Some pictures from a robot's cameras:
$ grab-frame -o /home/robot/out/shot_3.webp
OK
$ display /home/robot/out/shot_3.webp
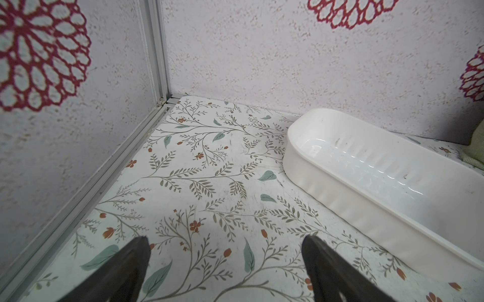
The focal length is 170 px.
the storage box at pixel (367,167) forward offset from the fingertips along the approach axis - 19 centimeters
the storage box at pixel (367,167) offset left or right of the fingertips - right 24 centimeters
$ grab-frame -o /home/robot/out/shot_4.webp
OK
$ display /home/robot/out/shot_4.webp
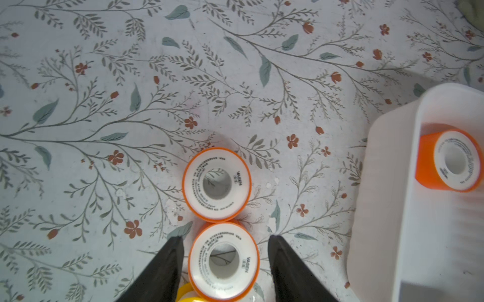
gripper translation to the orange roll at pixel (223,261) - left 1 centimeter, down 10 centimeters and forward 5 centimeters
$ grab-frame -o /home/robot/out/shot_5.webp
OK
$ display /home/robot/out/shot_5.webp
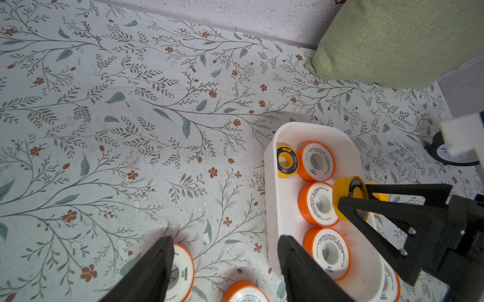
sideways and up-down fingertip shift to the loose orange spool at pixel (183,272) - left 6 centimeters and down 15 centimeters
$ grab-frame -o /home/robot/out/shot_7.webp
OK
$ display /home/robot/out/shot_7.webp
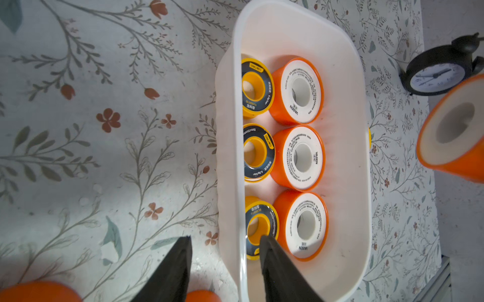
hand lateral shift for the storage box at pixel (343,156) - right 13 centimeters
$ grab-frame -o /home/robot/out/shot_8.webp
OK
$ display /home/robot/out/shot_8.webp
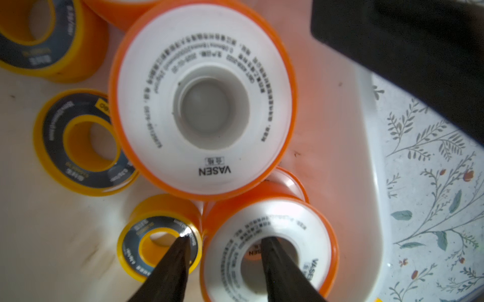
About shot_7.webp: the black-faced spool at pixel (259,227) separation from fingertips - 9 centimeters
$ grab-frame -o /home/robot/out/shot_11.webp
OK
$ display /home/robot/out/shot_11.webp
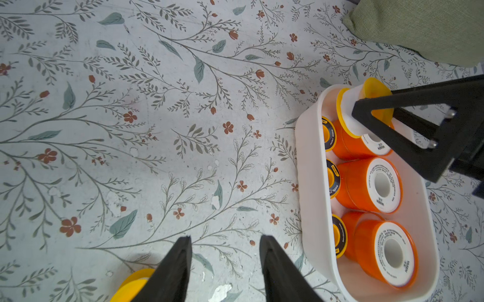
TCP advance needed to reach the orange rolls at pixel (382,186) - 12 centimeters
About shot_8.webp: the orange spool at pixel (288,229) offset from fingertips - right 3 centimeters, up 2 centimeters and back 1 centimeter
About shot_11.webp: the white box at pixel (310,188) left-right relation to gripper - right
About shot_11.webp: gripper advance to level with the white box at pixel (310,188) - 11 centimeters
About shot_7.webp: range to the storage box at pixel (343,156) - 20 centimeters
